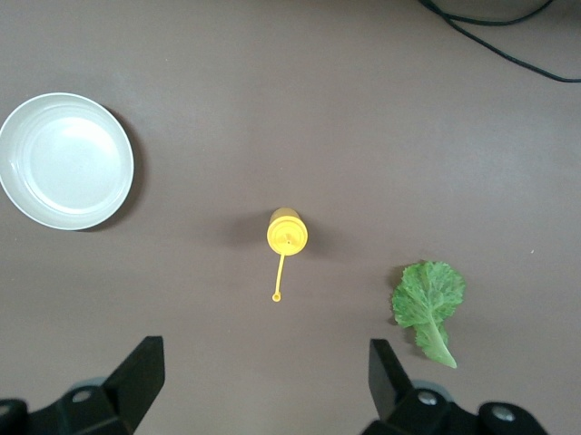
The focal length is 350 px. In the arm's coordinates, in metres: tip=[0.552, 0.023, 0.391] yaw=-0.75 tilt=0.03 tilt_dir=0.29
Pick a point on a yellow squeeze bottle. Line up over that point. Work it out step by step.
Yellow squeeze bottle: at (287, 235)
Going straight down, the gripper lands at: (278, 252)
Offset right in the picture ≈ 0.011 m
Offset up in the picture ≈ 0.021 m
Picture right, in the arm's axes = (cos(yaw), sin(yaw)) = (cos(-0.75), sin(-0.75)) = (0.732, -0.682)
Picture up, in the arm's axes = (-sin(yaw), cos(yaw)) = (0.682, 0.732)
Move = offset right · picture right + offset up · picture up = 0.011 · (0.732, -0.682) + 0.021 · (0.682, 0.732) = (0.022, 0.008) m
Target = tip + move = (0.552, 0.023) + (0.022, 0.008) = (0.574, 0.031) m
Distance to move = √(0.022² + 0.008²) = 0.023 m
Already lined up (within 0.02 m)? 0.023 ≥ 0.02, so no
